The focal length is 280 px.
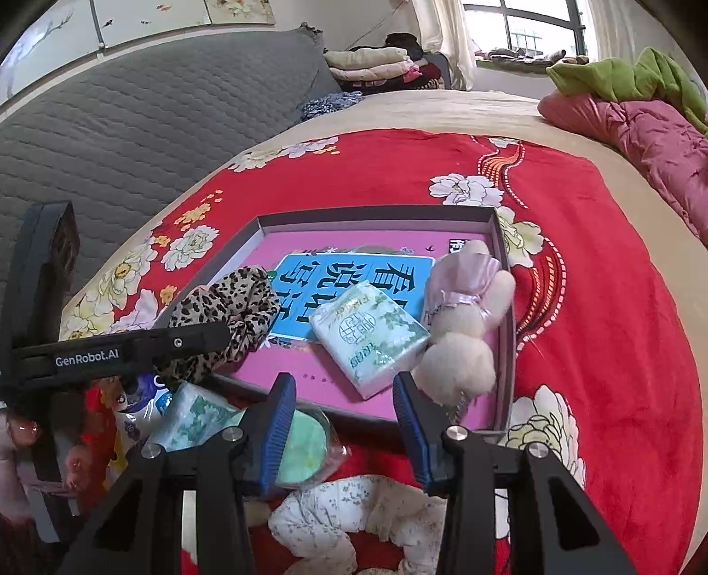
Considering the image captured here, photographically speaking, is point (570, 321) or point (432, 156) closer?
point (570, 321)

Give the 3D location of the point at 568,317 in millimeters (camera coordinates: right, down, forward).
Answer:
(173, 21, 179)

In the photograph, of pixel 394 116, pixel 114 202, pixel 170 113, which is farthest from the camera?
pixel 394 116

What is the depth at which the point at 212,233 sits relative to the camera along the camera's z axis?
0.402 metres

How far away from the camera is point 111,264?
448mm

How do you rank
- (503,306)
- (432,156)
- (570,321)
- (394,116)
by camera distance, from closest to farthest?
(503,306), (570,321), (432,156), (394,116)

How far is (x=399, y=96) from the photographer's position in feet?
3.861

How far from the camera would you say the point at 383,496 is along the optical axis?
11.1 cm

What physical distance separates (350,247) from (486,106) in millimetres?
1008

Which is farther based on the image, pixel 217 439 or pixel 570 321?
pixel 570 321

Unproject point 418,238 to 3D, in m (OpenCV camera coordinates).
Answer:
(0.068, -0.052, 0.290)

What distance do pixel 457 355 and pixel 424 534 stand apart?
0.309ft

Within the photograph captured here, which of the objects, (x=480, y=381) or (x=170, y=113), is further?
(x=170, y=113)

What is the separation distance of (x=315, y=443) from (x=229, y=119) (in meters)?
1.047

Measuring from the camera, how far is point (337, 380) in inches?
7.24

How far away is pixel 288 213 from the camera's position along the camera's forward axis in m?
0.349

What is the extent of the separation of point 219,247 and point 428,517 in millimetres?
390

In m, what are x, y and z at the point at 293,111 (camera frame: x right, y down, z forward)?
(-0.271, -0.818, 1.102)

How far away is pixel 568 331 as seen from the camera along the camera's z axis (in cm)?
17.2

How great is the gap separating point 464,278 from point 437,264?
31mm

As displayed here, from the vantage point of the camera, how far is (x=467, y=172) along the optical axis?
1.243ft

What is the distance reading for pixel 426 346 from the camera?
16.6cm

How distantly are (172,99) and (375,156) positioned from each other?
69.1cm
